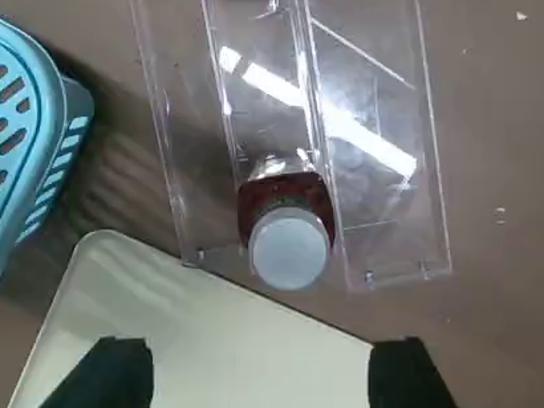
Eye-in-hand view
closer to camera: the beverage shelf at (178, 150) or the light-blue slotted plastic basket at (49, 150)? The light-blue slotted plastic basket.
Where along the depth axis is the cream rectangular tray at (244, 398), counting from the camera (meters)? The cream rectangular tray at (244, 398) sits about 0.560 meters away.
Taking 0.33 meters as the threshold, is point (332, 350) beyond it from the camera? yes
